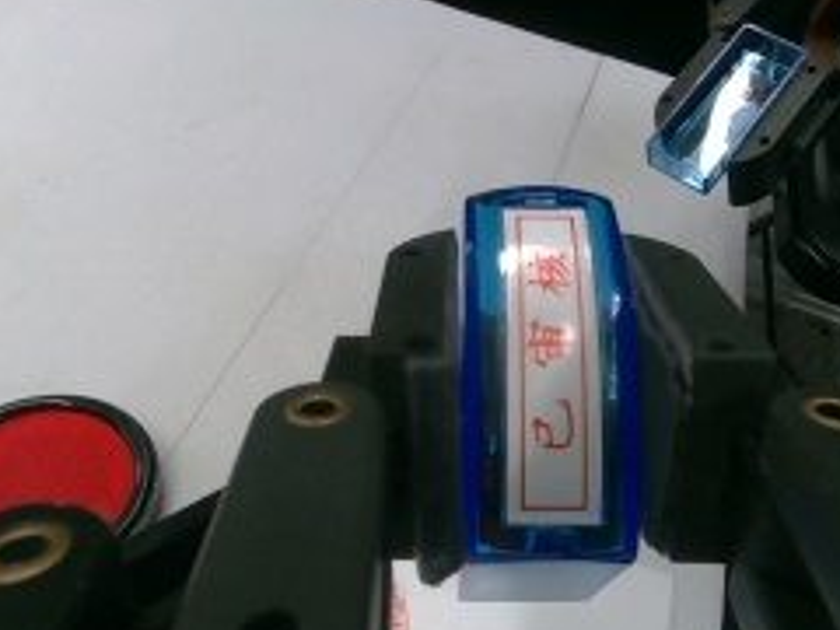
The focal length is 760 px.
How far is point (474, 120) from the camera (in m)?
0.42
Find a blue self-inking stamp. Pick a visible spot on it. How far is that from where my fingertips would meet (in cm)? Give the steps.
Where the fingertips would meet: at (516, 338), depth ≈ 10.8 cm
Blue self-inking stamp: at (551, 460), depth ≈ 8.6 cm
Ahead = object depth - fingertip depth = 8.6 - 10.8 = -2.2 cm
Right of the fingertips ≈ 0.3 cm
Down from the fingertips ≈ 1.5 cm
Straight-line distance = √(ahead² + right² + down²) = √((-2.2)² + 0.3² + 1.5²) = 2.7 cm
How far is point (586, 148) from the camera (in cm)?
42.3
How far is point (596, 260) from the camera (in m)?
0.09
